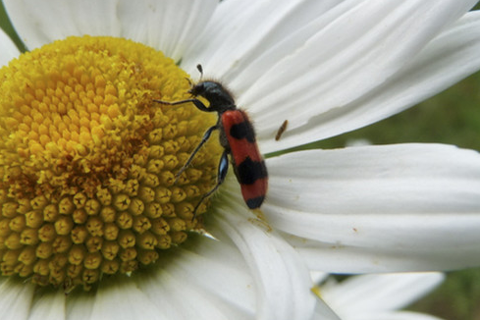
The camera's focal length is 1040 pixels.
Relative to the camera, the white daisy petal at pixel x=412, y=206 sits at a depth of 8 cm.
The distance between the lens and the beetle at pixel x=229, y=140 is 9 cm.
